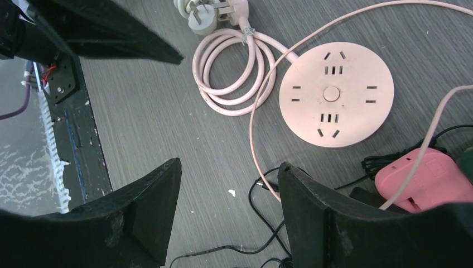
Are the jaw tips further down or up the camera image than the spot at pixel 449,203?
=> up
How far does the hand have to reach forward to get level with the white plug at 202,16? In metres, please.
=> roughly 0.198 metres
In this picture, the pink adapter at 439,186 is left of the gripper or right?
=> right
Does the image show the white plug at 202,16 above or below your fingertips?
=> above
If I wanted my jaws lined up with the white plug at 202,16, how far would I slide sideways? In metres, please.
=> left: 0.031 metres
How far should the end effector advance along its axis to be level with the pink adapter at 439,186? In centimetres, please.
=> roughly 0.7 centimetres
